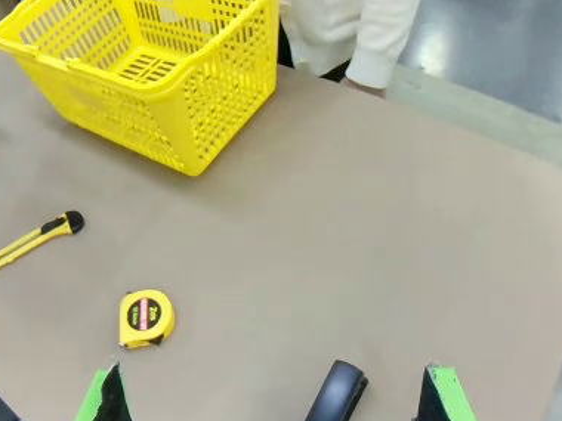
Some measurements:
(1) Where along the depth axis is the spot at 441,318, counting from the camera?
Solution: Roughly 52.2 centimeters.
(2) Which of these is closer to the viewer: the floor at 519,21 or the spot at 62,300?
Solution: The spot at 62,300, I think.
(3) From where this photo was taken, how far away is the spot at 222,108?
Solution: Around 62.9 centimeters.
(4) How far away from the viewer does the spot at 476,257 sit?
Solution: It's about 55.6 centimeters away.
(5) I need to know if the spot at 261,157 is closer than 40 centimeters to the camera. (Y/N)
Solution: N
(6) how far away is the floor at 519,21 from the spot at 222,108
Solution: 213.8 centimeters
